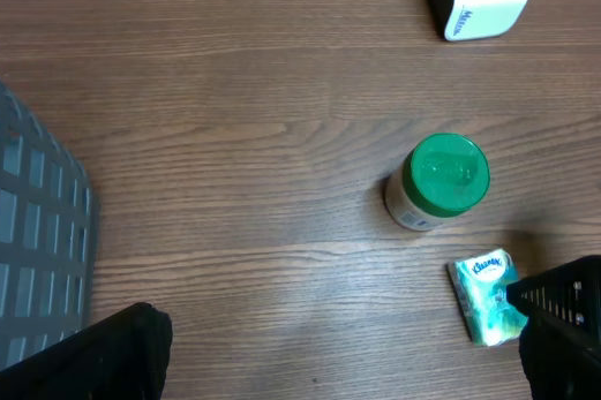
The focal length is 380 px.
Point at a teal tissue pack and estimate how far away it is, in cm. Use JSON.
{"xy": [482, 273], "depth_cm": 32.8}
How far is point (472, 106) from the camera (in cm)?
41.0
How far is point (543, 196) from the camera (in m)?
0.391
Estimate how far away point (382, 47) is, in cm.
41.6
